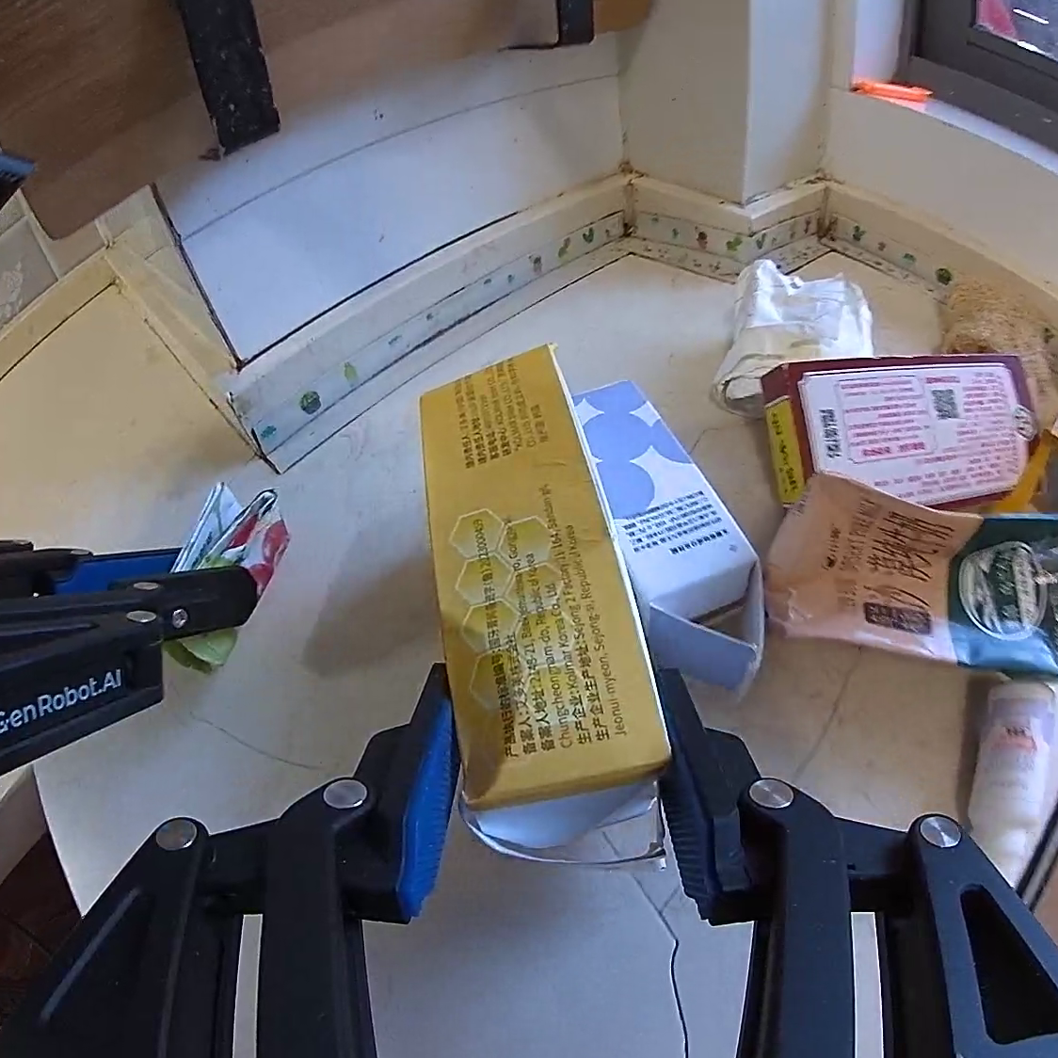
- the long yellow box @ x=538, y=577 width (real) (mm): 39
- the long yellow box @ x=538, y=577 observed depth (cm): 11.9
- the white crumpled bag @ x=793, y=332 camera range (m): 0.197
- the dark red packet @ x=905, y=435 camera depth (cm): 17.0
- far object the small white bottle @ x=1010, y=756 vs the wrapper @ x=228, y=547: wrapper
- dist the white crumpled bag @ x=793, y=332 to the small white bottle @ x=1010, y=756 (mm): 164
